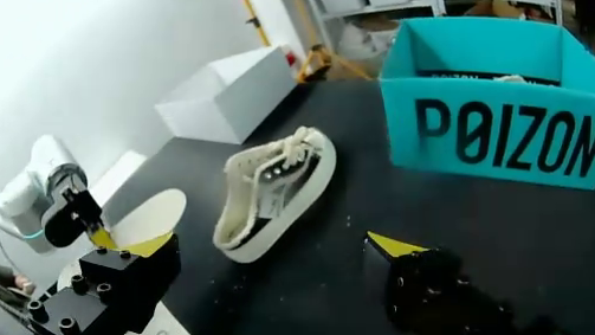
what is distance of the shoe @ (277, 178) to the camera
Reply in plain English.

Measured from the camera, the shoe @ (277, 178) is 0.354 m away.

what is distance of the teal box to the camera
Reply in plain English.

Measured from the camera, the teal box is 0.226 m away.

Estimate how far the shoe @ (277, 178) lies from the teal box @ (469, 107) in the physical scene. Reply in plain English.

The 3D distance between the teal box @ (469, 107) and the shoe @ (277, 178) comes to 0.275 m.

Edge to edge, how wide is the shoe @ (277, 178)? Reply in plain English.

The width of the shoe @ (277, 178) is 0.138 m.

